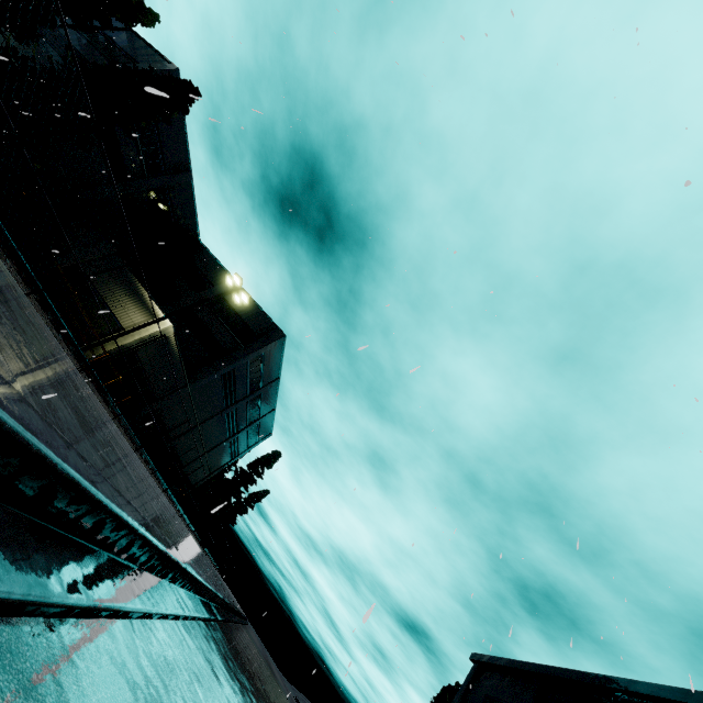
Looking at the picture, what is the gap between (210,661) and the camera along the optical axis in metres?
4.05

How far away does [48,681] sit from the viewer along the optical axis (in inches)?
44.3

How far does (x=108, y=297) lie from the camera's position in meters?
23.3

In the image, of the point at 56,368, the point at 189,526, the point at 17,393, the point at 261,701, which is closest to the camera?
the point at 17,393

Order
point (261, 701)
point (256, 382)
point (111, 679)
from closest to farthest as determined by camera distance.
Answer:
point (111, 679), point (261, 701), point (256, 382)

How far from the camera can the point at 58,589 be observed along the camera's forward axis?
4.47 ft

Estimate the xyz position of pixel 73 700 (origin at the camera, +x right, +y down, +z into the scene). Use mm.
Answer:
(-941, 1178, 1188)

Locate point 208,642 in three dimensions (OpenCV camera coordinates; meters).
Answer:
(-1.95, 3.95, 4.78)

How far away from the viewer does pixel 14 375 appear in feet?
5.47

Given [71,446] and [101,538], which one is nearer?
[71,446]

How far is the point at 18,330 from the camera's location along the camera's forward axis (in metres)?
2.67

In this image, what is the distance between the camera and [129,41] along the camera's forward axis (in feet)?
93.5

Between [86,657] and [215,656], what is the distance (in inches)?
171

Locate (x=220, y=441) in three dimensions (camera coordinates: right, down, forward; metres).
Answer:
(-15.86, 10.82, 42.47)

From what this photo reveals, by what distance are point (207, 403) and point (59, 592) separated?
35.2 metres

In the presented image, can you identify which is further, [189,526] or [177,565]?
[189,526]

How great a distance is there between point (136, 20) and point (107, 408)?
28.7 metres

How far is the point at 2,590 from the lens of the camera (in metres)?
1.03

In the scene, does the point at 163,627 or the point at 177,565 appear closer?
the point at 163,627

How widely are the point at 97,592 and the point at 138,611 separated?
0.76 meters

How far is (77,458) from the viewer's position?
1744mm

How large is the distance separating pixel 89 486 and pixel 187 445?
40.2 metres

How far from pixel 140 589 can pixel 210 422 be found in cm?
3702
